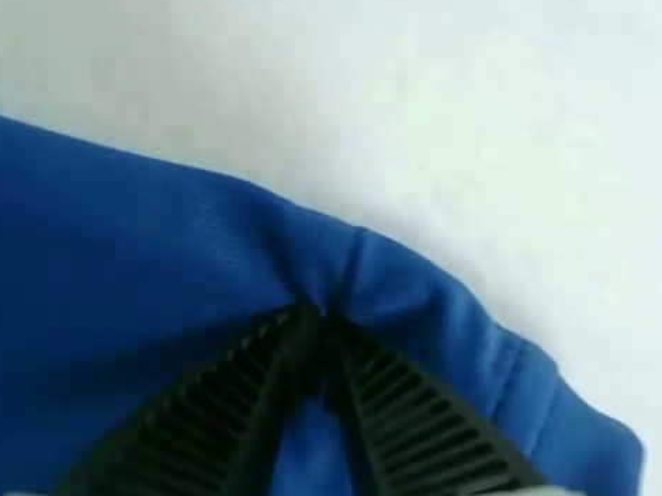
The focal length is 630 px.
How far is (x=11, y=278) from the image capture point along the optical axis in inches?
4.62

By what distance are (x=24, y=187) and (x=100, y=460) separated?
54 mm

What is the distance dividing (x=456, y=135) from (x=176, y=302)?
63mm

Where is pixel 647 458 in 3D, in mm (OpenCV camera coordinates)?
(67, 45, 134)

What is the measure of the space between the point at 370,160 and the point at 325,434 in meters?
0.055

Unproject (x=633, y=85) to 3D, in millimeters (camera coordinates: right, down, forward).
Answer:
(61, -33, 127)

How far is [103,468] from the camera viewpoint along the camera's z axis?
0.086 meters

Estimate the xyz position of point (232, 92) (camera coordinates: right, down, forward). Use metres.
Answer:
(-0.018, -0.029, 0.119)

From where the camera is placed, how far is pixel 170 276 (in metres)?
0.120

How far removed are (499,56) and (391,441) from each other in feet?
0.253

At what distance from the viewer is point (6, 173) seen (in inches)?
4.51

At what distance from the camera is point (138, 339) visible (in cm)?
12.1

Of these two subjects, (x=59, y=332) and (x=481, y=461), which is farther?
(x=59, y=332)

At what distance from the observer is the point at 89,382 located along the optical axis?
0.399ft

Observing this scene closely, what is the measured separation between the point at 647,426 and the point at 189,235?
0.103 metres

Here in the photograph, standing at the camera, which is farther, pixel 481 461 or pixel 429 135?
pixel 429 135

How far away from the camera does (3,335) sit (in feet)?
0.388

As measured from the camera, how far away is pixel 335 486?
0.126m

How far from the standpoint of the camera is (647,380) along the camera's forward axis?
132mm

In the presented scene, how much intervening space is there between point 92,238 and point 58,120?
0.022 m

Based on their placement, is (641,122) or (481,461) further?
(641,122)
